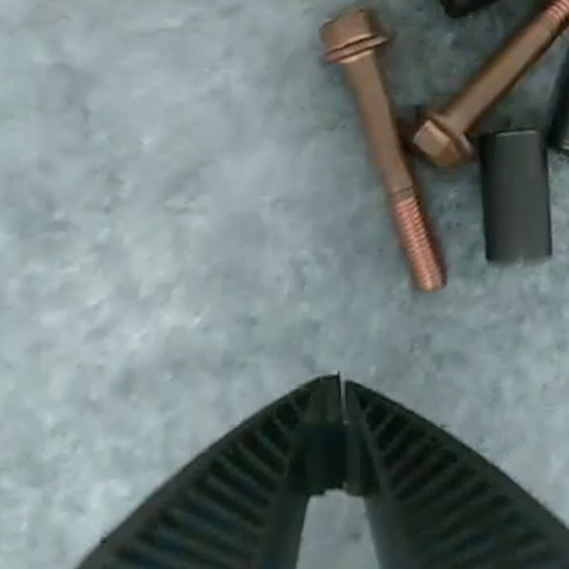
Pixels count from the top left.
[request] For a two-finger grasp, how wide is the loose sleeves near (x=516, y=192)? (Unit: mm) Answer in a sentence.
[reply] The real width of the loose sleeves near (x=516, y=192) is roughly 17 mm.
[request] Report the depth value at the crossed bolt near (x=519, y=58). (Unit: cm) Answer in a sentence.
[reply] Relative to the camera, the crossed bolt near (x=519, y=58) sits at a depth of 18.9 cm.
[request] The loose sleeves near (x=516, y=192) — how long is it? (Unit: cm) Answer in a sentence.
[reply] The real-world length of the loose sleeves near (x=516, y=192) comes to approximately 3.4 cm.
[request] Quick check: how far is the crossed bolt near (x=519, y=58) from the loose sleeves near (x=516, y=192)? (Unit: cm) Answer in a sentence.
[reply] The distance from the crossed bolt near (x=519, y=58) to the loose sleeves near (x=516, y=192) is 3.5 cm.
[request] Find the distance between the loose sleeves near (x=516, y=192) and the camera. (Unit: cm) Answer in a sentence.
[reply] The loose sleeves near (x=516, y=192) sits 18.9 cm from the camera.
